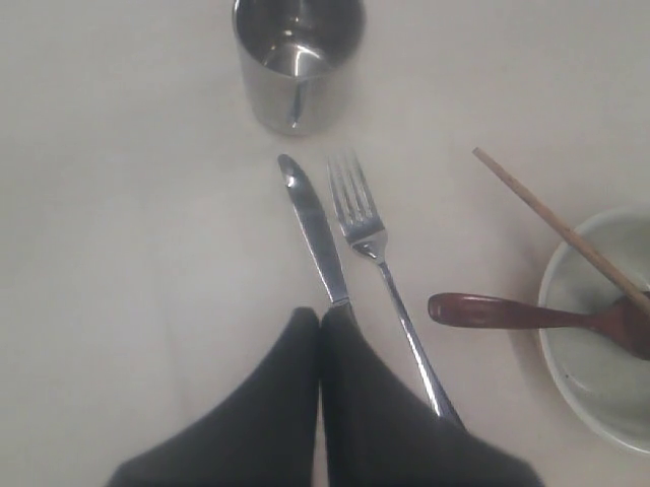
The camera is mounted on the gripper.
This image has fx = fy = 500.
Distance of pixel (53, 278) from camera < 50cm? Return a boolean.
true
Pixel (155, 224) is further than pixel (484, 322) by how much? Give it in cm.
It's 7.5cm farther away.
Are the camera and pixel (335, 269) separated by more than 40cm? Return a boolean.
false
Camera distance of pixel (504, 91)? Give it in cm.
Estimated at 35.5cm.
